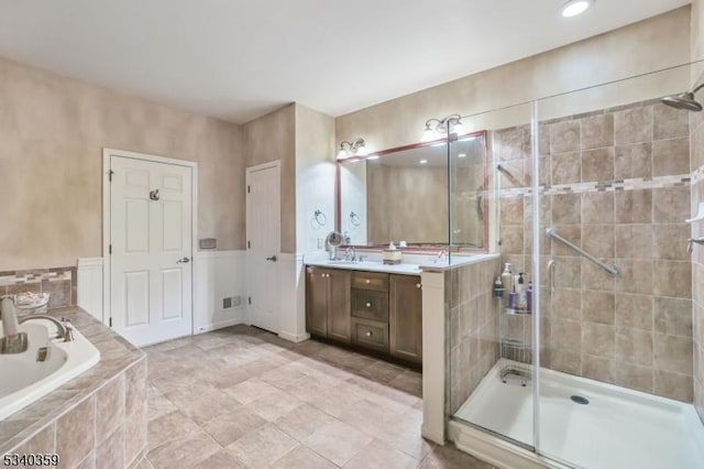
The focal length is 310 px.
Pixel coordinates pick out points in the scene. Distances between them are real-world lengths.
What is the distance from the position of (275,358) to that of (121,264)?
1850 mm

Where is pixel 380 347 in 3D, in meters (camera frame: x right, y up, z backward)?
(0.26, -1.06, -2.94)

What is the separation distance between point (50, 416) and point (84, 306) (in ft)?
7.93

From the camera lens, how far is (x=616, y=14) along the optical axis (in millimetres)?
2092

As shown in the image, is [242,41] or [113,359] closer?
[113,359]

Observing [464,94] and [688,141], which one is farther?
[464,94]

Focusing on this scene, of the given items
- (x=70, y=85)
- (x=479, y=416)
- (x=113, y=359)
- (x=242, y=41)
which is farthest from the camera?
(x=70, y=85)

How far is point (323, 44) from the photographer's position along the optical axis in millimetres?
2422

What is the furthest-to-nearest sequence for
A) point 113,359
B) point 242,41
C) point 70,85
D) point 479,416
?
point 70,85, point 242,41, point 479,416, point 113,359

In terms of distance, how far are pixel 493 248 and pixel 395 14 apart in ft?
6.40

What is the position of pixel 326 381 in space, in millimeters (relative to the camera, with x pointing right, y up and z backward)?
(-211, -1196, -2555)

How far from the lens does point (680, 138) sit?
79.7 inches

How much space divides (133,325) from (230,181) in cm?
196

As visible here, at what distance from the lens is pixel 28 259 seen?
2.66 metres

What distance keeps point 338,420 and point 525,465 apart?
3.49ft

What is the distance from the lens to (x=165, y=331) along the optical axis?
3512mm

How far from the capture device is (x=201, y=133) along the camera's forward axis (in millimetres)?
3846

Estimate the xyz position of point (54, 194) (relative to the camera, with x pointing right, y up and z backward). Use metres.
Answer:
(-2.65, 0.36, -2.79)

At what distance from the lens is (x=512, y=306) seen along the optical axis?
2.58 m

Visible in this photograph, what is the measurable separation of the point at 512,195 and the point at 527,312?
978mm

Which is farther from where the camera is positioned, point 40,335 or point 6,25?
point 6,25

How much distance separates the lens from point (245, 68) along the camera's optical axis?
2791 mm

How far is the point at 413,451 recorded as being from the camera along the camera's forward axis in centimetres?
173
